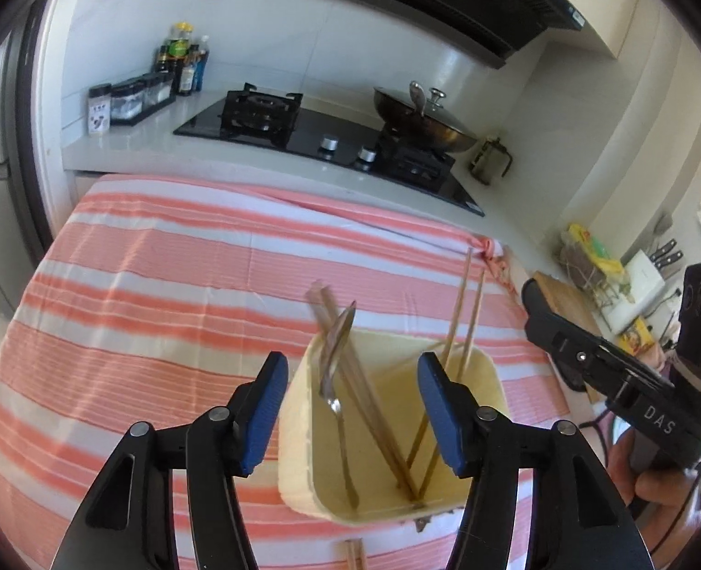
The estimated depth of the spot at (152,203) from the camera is 352 millimeters.
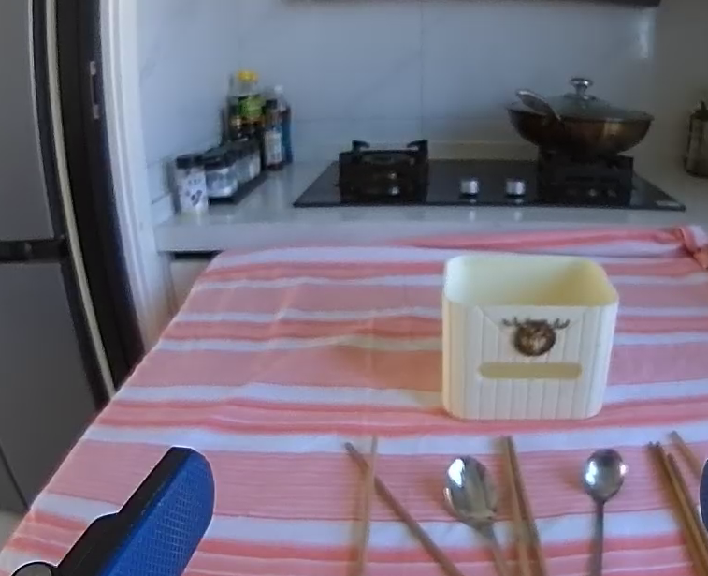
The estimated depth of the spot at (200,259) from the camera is 1035 millimeters.
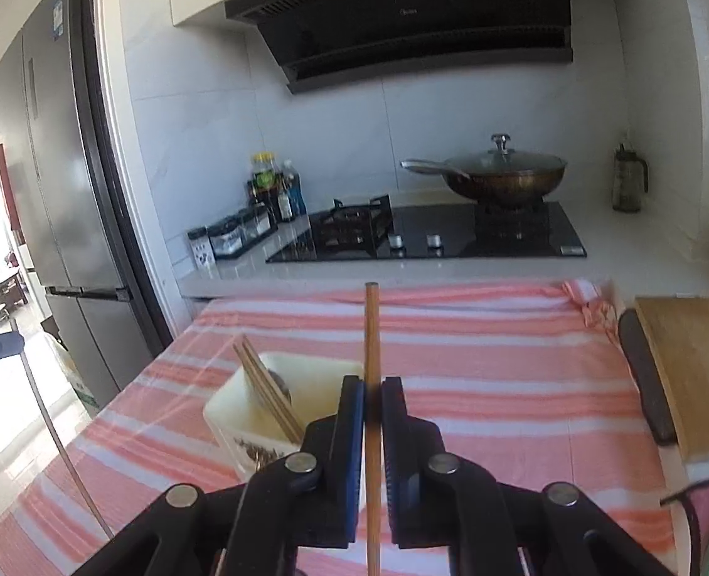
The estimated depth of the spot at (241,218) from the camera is 1076 millimeters.
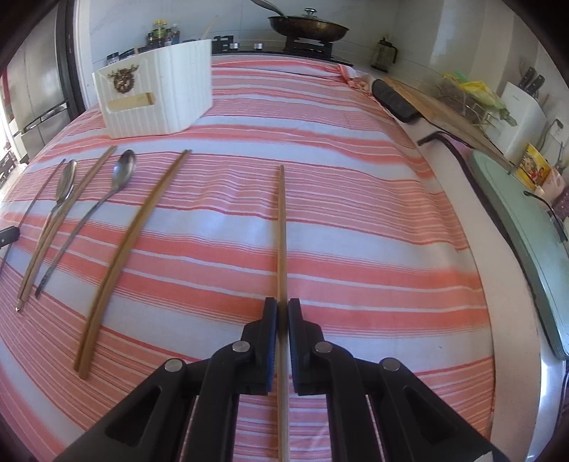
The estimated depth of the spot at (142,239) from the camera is 143 millimeters.
